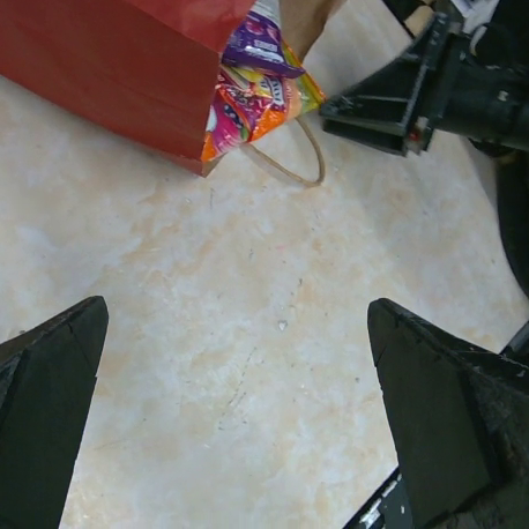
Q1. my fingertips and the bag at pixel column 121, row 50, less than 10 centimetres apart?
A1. No

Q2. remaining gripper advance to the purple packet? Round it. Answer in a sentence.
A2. The purple packet is 29 centimetres ahead.

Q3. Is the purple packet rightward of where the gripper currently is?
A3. Yes

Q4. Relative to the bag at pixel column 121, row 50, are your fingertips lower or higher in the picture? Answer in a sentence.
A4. The fingertips are lower in the picture.

